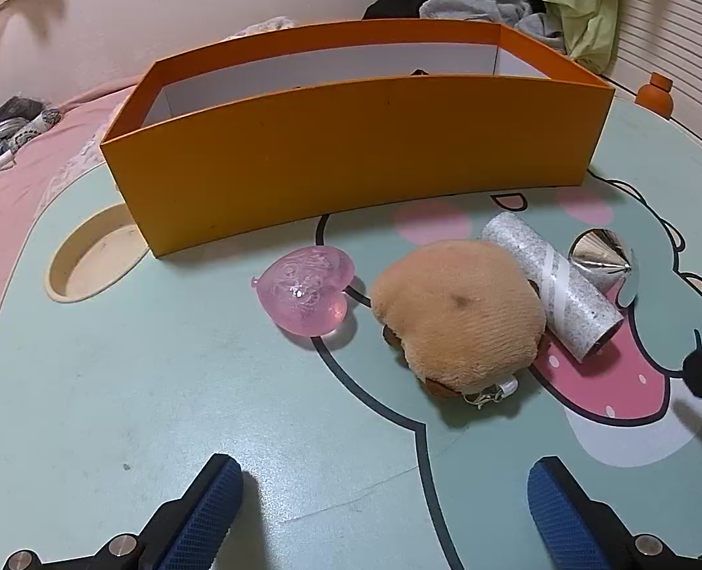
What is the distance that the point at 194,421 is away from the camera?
0.127 meters

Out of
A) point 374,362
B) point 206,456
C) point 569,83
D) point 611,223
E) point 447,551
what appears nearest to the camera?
point 447,551

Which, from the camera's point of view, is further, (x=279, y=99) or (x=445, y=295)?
(x=279, y=99)

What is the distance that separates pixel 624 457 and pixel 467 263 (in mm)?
86

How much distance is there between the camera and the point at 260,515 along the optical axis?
0.104 meters

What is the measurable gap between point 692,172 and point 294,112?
1.035 feet

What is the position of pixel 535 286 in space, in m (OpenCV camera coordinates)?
(0.066, -0.001, 0.136)

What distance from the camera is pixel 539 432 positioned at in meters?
0.115

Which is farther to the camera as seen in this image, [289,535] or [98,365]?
[98,365]

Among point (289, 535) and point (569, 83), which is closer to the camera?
point (289, 535)

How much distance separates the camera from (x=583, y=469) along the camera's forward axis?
10.4 cm

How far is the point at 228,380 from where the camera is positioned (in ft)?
0.450

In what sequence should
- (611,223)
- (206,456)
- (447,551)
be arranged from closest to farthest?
(447,551)
(206,456)
(611,223)

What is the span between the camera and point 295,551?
96 mm

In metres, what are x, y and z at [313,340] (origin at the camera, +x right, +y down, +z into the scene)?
(-0.014, 0.020, 0.147)

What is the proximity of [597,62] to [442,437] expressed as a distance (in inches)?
41.88

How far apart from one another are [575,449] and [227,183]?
0.559 feet

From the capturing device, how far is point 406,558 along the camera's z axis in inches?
3.65

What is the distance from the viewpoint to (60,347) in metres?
0.154

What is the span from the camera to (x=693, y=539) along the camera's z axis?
0.078m

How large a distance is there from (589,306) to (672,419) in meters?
0.057

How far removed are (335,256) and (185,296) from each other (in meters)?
0.068

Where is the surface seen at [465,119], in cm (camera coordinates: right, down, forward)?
(5.0, -7.7, 16.9)
